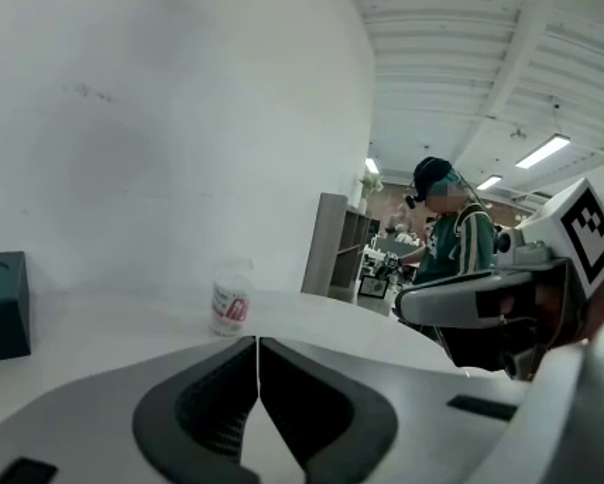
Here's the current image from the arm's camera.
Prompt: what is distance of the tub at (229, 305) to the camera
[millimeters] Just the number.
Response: 255

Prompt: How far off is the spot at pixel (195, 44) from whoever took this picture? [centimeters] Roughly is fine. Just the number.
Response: 30

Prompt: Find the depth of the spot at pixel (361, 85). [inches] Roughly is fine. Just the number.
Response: 56

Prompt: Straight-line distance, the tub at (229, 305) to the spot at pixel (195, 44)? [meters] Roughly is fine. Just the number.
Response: 0.50

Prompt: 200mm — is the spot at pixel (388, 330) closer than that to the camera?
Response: No

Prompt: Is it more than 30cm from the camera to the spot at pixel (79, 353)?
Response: No

